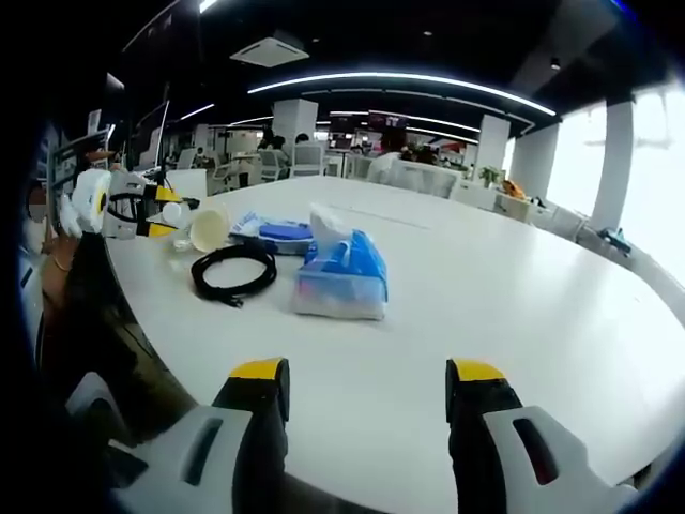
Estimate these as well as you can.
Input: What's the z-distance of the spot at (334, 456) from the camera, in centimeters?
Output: 11.2 cm
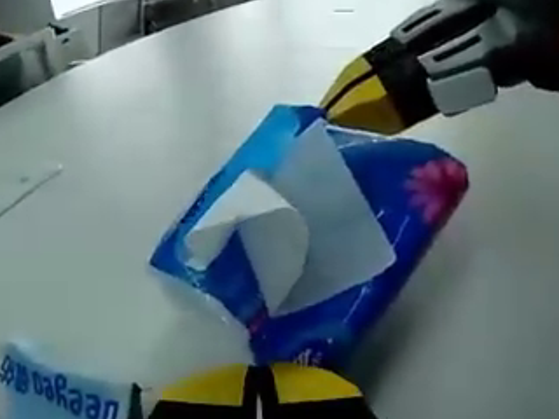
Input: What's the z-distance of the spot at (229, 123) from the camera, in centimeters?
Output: 38.6 cm
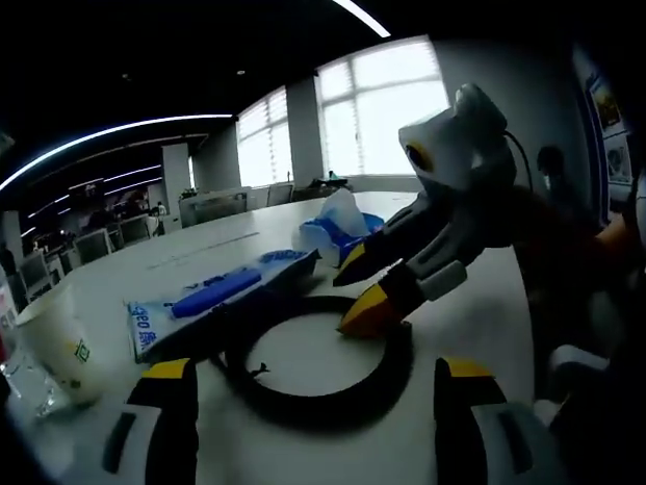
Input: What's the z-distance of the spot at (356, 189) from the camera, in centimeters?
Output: 268.5 cm
